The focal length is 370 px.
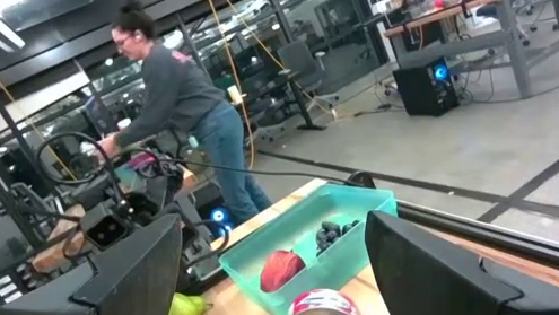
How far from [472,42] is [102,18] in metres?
4.088

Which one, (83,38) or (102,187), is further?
(83,38)

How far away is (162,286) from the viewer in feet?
0.280

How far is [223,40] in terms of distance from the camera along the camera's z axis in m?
4.788

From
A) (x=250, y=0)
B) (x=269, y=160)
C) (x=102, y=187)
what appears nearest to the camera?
(x=102, y=187)

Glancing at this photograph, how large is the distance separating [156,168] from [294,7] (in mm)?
4685

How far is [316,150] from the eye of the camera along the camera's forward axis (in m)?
4.013

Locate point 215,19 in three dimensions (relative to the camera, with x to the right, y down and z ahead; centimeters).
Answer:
(-84.3, -178.4, 477.2)

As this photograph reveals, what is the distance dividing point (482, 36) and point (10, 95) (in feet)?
16.792

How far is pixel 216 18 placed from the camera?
4.761m

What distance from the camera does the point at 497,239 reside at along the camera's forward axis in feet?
1.536

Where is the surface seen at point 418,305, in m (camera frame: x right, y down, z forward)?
(0.031, 0.033, 0.083)

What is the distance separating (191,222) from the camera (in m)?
0.500

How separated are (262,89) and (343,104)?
1145mm

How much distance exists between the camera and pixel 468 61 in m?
3.451

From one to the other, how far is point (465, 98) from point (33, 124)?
15.845 feet

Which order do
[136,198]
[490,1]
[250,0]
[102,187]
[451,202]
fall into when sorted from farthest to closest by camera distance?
1. [250,0]
2. [490,1]
3. [451,202]
4. [136,198]
5. [102,187]

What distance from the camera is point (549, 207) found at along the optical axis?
1.777 meters

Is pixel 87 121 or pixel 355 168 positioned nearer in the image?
pixel 355 168

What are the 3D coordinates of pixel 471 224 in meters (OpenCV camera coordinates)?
(0.256, 0.090, 0.513)

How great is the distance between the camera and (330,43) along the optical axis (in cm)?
517.1

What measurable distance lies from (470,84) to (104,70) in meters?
4.098
